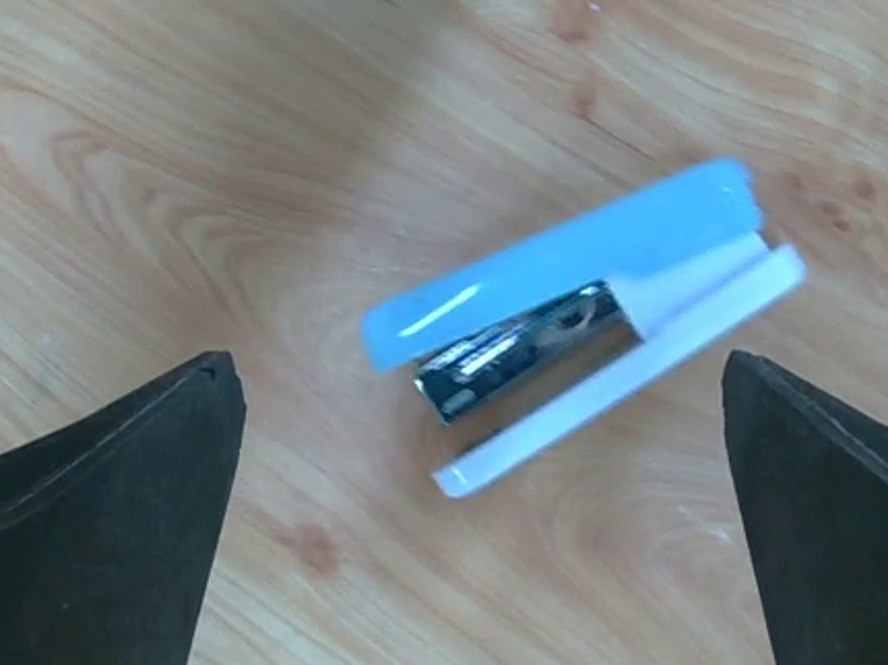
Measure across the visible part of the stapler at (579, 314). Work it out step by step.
Actual size ≈ 9.2 cm
Opposite edges: (425, 398), (761, 215)
Size in pixels = √((761 - 425)² + (398 - 215)²) = 383 px
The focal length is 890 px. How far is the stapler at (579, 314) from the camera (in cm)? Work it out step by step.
Depth = focal length · actual size / size in pixels = 890 · 9.2 / 383 = 21.4 cm
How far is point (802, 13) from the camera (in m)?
0.24
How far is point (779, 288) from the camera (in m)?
0.21
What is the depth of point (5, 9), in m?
0.25
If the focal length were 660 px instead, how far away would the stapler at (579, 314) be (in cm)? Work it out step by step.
Depth = focal length · actual size / size in pixels = 660 · 9.2 / 383 = 15.9 cm
